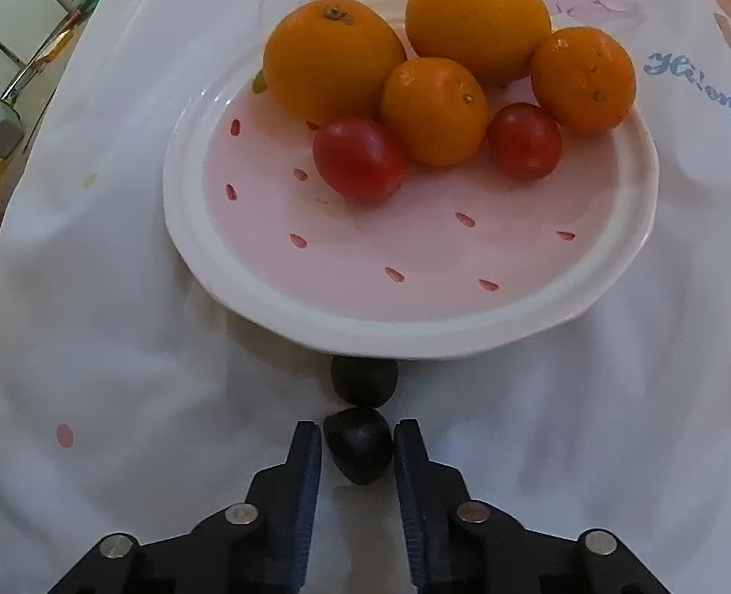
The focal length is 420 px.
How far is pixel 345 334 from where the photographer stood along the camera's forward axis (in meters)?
0.120

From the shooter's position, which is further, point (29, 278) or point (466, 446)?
point (29, 278)

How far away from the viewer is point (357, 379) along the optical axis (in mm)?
130

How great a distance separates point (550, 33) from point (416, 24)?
0.057 metres

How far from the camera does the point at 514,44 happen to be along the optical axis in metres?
0.137

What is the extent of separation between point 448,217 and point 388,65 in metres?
0.067

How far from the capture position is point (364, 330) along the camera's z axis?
122 millimetres

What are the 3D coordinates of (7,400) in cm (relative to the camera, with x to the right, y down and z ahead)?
(-17.5, 4.6, 14.5)

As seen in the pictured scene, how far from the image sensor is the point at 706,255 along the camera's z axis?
124mm

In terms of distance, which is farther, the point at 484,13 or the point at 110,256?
the point at 110,256

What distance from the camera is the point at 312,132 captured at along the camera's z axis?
0.600 ft

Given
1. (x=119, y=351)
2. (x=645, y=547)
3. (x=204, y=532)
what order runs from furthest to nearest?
(x=119, y=351) > (x=645, y=547) > (x=204, y=532)

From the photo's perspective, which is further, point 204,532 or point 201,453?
point 201,453

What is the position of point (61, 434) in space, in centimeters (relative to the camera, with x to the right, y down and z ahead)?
(-13.1, 5.7, 13.9)

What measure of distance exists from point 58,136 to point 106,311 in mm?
134

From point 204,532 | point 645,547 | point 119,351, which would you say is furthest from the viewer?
point 119,351

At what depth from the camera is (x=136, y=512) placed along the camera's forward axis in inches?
4.96

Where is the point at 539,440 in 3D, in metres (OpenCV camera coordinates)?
(0.056, 0.045, 0.121)

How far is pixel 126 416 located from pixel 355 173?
128 mm

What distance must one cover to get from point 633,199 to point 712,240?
0.045 meters

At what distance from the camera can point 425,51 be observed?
15.3 centimetres

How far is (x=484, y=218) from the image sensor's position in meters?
0.156

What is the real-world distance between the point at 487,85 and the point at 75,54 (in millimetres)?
340
